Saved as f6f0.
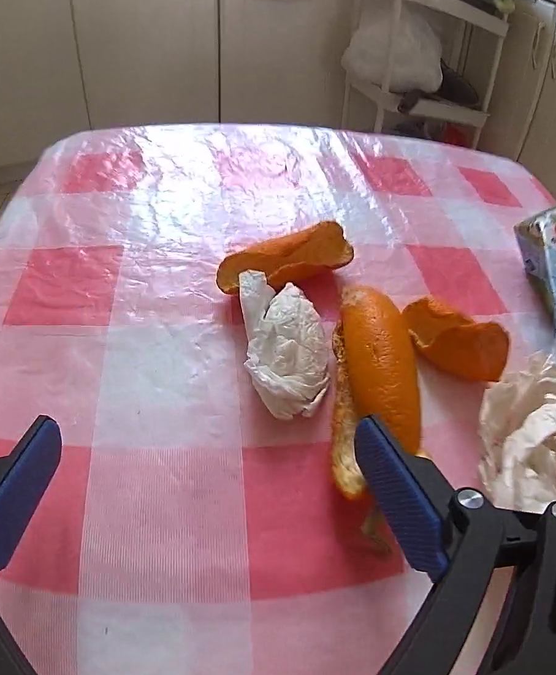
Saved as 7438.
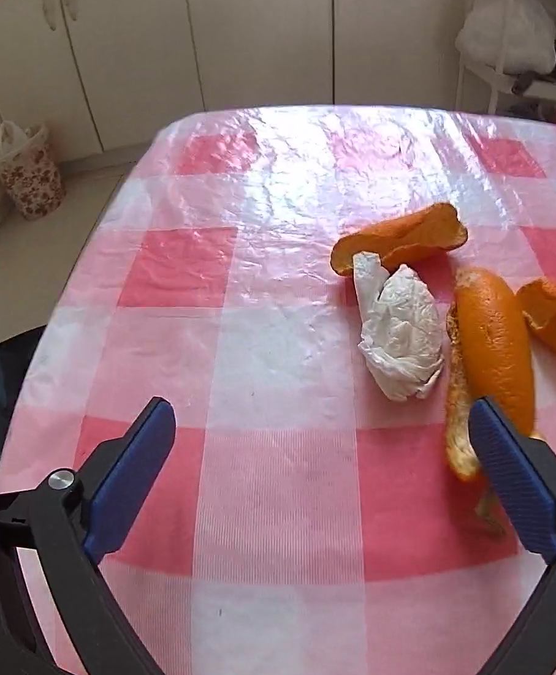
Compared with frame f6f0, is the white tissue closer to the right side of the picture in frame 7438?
yes
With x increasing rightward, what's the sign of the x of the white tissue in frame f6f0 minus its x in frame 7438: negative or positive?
negative
